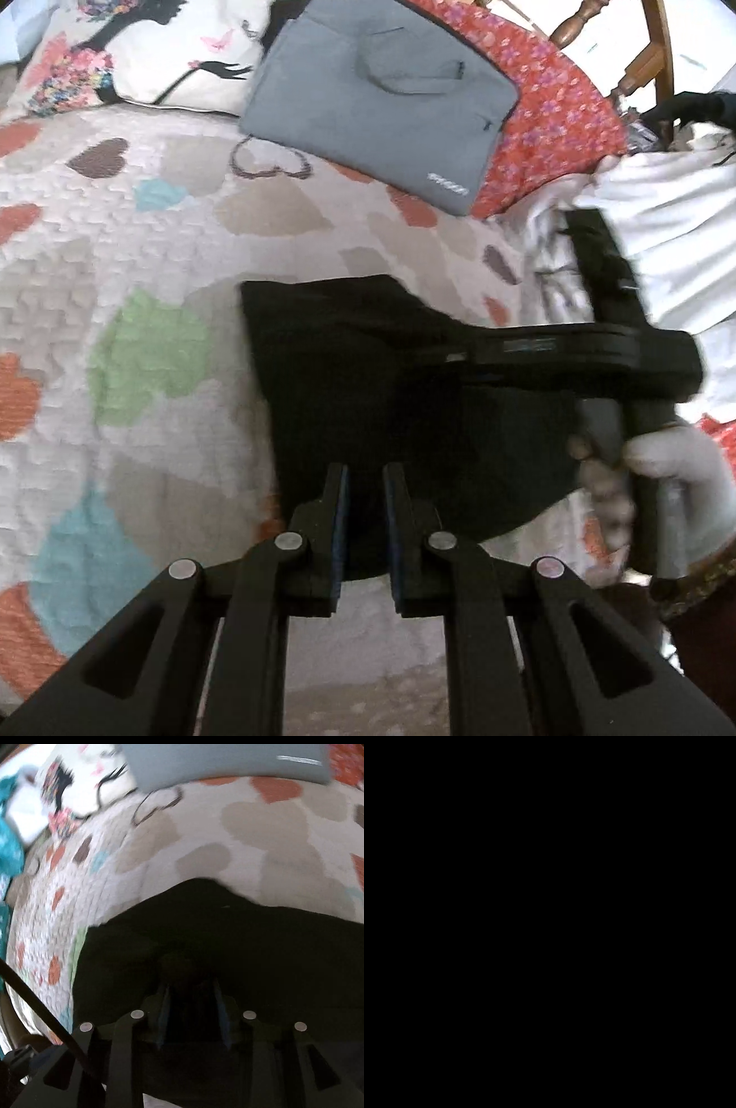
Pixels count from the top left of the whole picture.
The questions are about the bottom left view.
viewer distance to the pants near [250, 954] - 11.1 cm.
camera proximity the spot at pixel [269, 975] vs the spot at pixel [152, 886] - The spot at pixel [269, 975].
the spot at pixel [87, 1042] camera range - 5.1 cm.
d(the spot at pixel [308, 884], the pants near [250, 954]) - 9.9 cm.
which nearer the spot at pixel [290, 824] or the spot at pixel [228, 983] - The spot at pixel [228, 983].
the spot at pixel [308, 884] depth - 13.1 cm.
